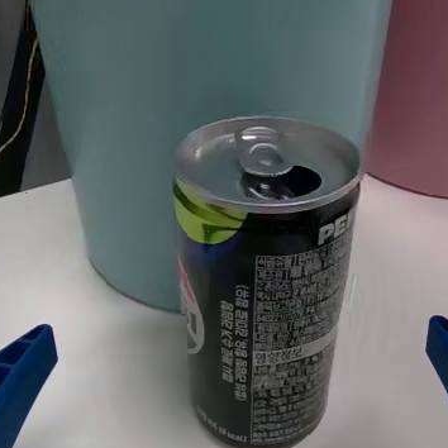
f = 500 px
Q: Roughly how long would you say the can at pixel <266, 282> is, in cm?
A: Estimated 11.0cm.
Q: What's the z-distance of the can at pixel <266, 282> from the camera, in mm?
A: Estimated at 128mm.
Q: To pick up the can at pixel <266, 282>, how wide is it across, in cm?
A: Looks like 4.9cm.
